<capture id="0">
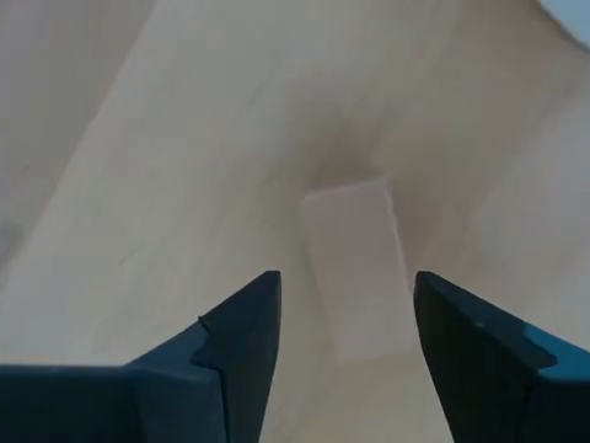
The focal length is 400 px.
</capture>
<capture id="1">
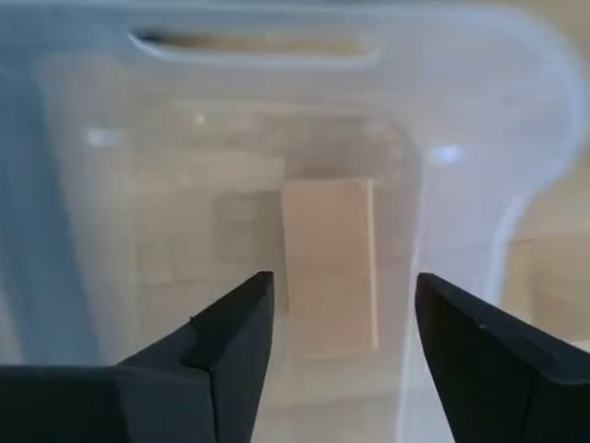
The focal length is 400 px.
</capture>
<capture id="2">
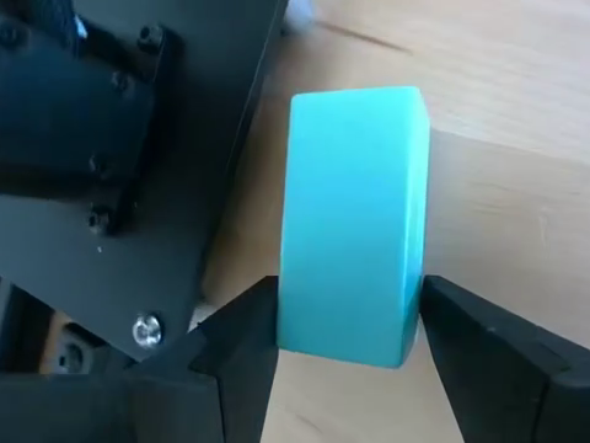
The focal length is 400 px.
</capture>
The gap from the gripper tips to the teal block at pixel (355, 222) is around 28 millimetres.
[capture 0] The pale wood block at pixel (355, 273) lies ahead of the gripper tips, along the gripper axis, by 34 millimetres.
